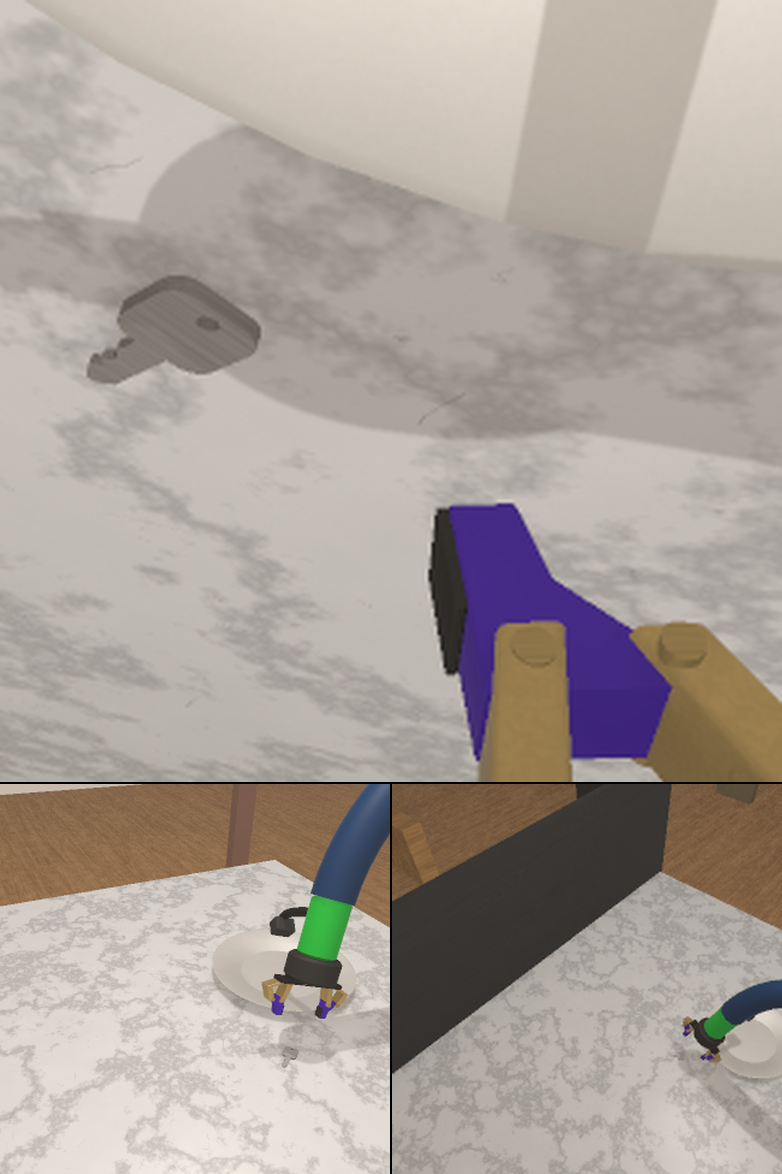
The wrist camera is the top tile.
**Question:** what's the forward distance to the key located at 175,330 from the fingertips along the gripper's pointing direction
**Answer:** Approx. 5.2 centimetres.

